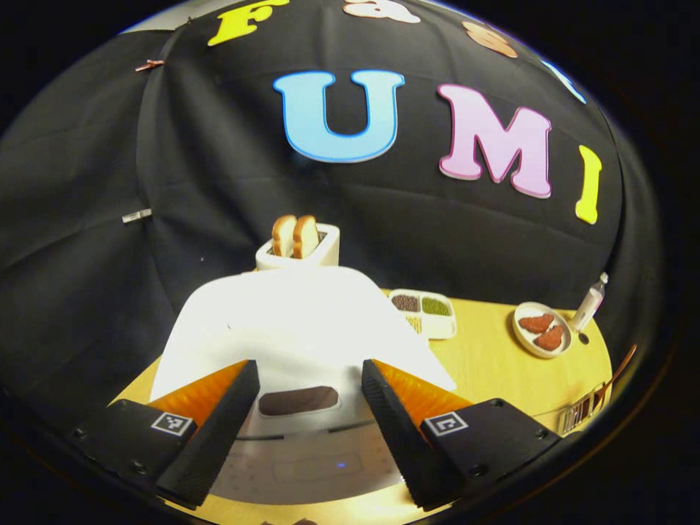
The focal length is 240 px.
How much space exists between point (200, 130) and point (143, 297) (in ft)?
2.197

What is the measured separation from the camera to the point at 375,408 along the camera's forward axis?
11.2cm

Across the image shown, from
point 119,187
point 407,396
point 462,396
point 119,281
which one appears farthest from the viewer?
point 119,281

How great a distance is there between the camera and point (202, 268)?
2.296 ft

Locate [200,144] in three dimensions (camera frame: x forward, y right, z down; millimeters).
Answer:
(499, -420, -406)

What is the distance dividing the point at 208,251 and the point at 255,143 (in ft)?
1.413

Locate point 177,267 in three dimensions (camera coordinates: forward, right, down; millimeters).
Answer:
(661, -605, 16)

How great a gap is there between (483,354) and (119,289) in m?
1.041

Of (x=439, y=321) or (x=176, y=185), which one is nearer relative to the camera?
(x=439, y=321)

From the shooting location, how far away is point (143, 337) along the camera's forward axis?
563 millimetres

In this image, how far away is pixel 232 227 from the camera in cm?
64.0

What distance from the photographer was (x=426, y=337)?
441 mm

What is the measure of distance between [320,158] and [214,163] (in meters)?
0.313

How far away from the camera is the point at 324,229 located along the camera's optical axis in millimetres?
540

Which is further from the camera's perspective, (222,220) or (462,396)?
(222,220)

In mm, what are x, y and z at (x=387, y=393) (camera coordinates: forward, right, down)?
(107, 24, 79)

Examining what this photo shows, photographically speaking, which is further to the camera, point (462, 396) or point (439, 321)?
point (439, 321)

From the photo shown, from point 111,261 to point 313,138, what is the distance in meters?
0.740

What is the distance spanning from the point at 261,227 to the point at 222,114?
41.8cm

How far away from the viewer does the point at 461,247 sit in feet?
1.910

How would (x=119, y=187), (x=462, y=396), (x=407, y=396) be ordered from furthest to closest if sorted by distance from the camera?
1. (x=119, y=187)
2. (x=462, y=396)
3. (x=407, y=396)

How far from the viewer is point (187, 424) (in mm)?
52

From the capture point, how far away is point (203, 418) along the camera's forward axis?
66 mm
